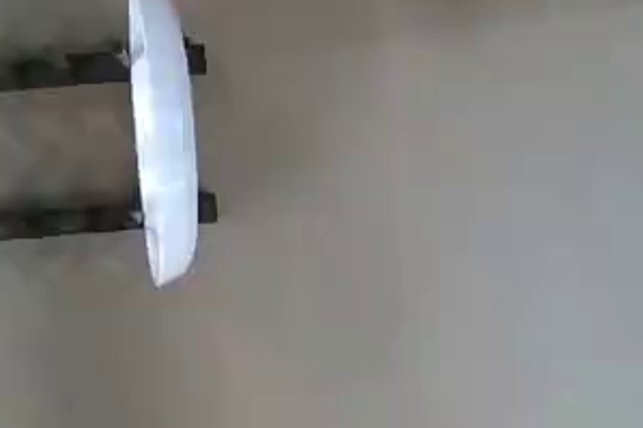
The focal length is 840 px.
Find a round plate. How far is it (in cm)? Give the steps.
Location: (162, 91)
Endpoints: (137, 135), (193, 130)
Size in pixels = √((193 - 137)² + (135 - 130)²) = 56 px
Actual size ≈ 2.9 cm
Depth = focal length · actual size / size in pixels = 840 · 2.9 / 56 = 43.5 cm
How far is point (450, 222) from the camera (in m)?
0.619
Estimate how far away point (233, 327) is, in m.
0.621
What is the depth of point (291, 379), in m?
0.625
